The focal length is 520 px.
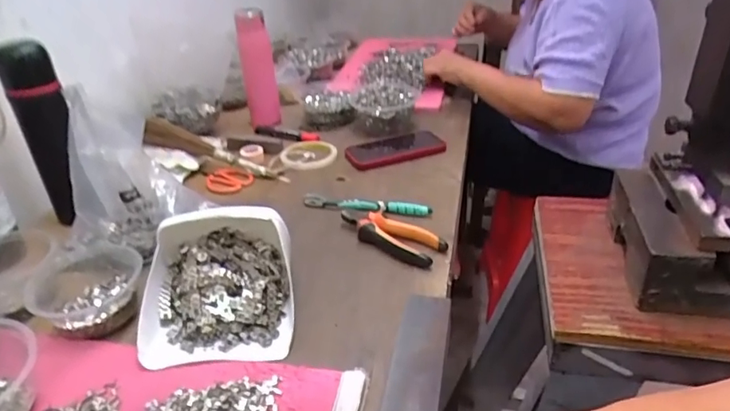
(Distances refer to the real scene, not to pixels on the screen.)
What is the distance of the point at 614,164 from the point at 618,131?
0.393ft

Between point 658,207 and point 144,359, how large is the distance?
60.7 centimetres

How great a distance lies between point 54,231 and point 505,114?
848mm

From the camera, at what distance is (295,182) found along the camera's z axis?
841 millimetres

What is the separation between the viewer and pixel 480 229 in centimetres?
181.2

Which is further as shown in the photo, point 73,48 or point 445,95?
point 445,95

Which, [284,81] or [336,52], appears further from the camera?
[336,52]

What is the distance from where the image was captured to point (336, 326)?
55.3cm

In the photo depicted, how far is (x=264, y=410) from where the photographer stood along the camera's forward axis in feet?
1.467

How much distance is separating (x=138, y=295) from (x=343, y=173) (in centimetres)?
37.7

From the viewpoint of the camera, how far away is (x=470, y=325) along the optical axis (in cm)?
149.7

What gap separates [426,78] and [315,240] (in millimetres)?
643

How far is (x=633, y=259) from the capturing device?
1.998ft

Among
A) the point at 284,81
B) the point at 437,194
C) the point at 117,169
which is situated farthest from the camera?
the point at 284,81

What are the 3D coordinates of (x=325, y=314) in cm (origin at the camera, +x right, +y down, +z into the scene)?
(-4.3, 11.8, 56.6)

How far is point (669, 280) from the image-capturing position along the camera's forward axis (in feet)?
1.872

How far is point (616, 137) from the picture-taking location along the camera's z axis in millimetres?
1118

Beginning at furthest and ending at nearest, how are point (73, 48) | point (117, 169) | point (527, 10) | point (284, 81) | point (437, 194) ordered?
point (527, 10) > point (284, 81) > point (73, 48) > point (437, 194) > point (117, 169)

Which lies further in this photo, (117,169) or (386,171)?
(386,171)

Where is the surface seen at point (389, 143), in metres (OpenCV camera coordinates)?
(0.045, -0.114, 0.965)

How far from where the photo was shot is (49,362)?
505mm

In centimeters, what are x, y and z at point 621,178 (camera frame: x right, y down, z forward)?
(34.8, -3.6, 71.1)

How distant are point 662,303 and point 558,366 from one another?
0.135 meters
